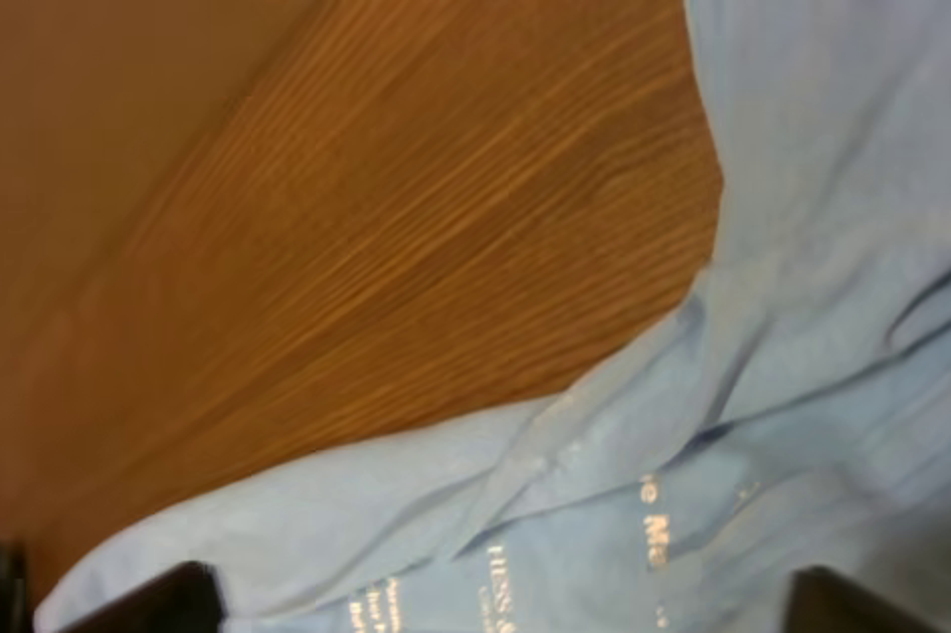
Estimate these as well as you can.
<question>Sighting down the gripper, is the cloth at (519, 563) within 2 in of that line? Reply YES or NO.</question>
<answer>NO</answer>
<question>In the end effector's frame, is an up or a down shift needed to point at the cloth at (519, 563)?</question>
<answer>down</answer>
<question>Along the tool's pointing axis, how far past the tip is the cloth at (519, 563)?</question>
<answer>~0.093 m</answer>
